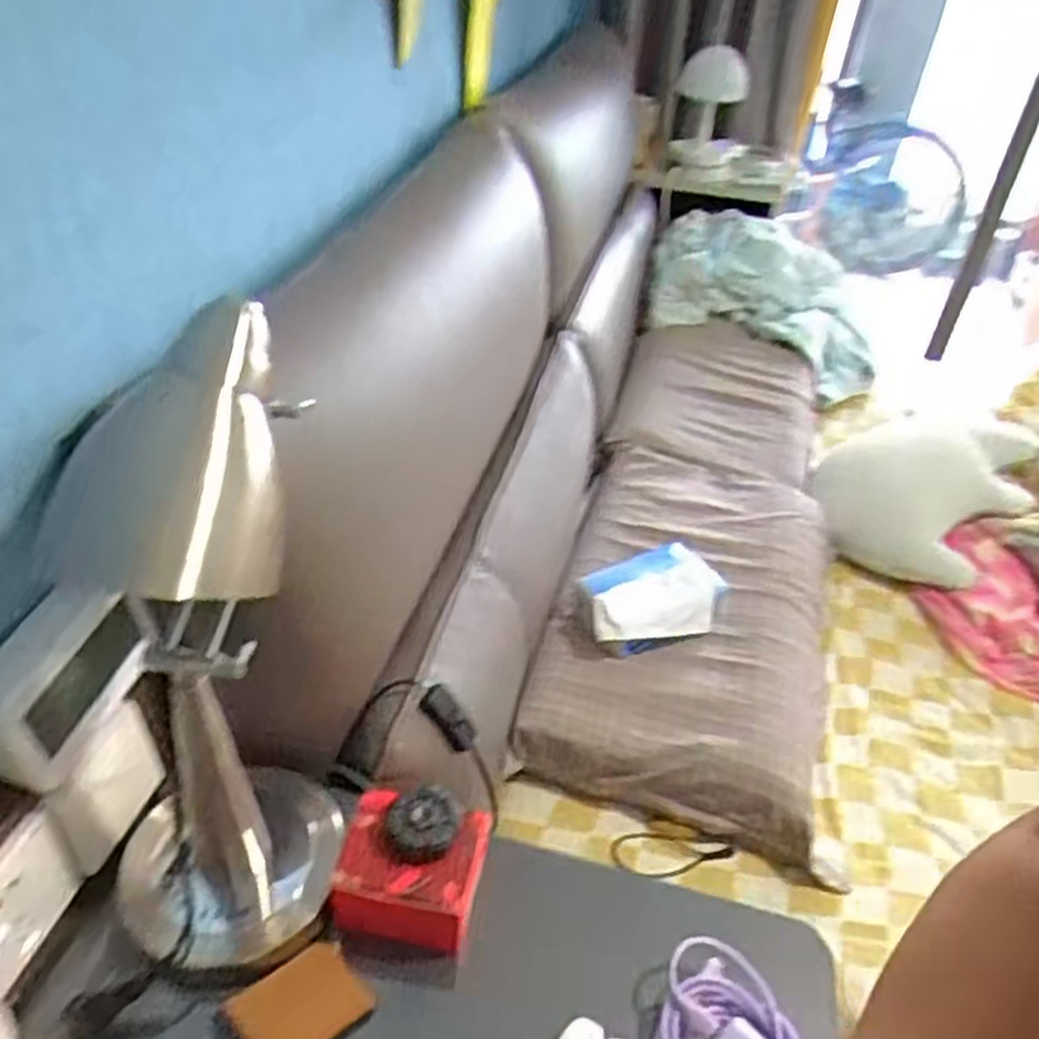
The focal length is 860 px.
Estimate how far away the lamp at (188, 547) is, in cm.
51.4
